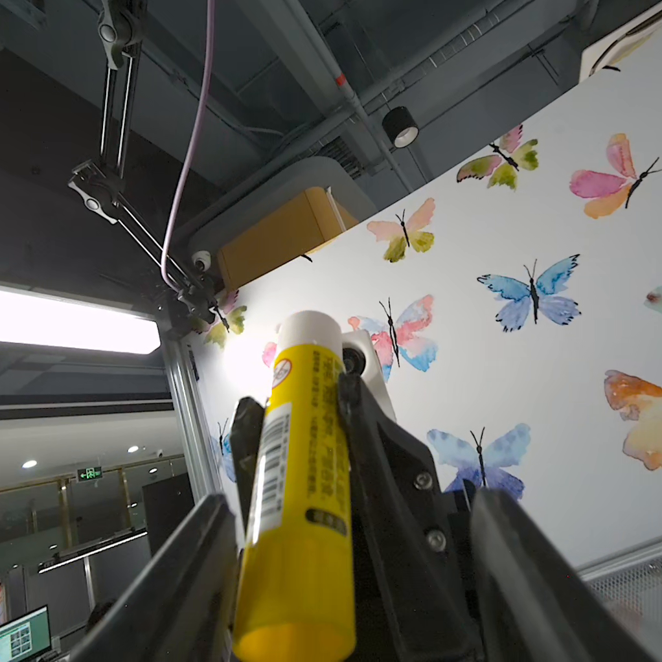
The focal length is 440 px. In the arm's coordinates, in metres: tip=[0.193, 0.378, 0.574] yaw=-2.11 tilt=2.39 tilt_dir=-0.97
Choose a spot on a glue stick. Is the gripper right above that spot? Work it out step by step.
Glue stick: pixel (295, 590)
Where the gripper would land: (360, 560)
Offset right in the image ≈ -0.013 m
Offset up in the image ≈ -0.006 m
Image right, in the arm's axes = (cos(yaw), sin(yaw)) = (cos(-2.11), sin(-2.11)) = (-0.513, -0.858)
Image up, in the arm's axes = (-sin(yaw), cos(yaw)) = (0.858, -0.513)
Move = offset right × image right + offset up × image up = -0.013 × (-0.513, -0.858) + (-0.006) × (0.858, -0.513) = (0.002, 0.014) m
New position = tip + move = (0.193, 0.378) + (0.002, 0.014) = (0.195, 0.392) m
Distance to move = √(0.002² + 0.014²) = 0.014 m
Lined up (within 0.02 m)? 0.014 < 0.02, so yes
